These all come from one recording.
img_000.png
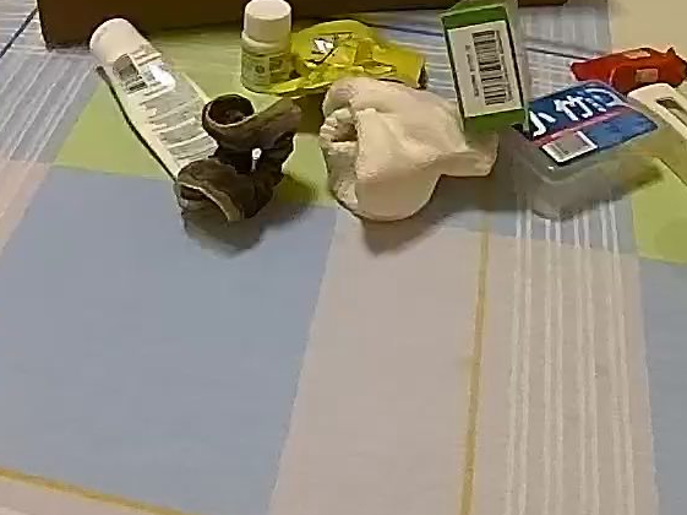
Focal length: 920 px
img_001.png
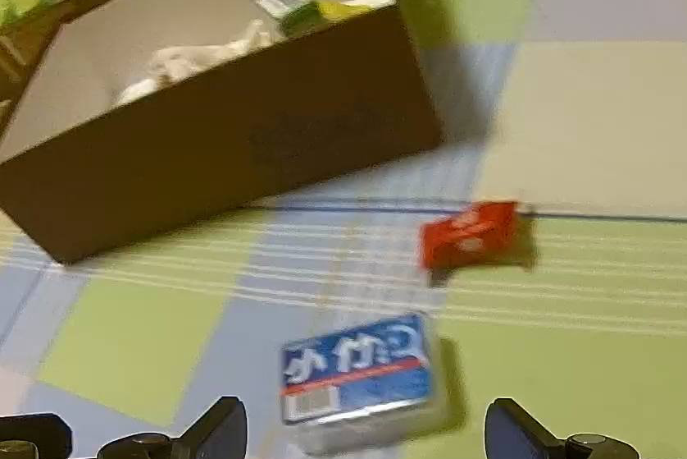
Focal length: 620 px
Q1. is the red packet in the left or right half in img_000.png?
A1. right

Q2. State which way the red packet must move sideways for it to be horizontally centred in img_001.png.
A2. left

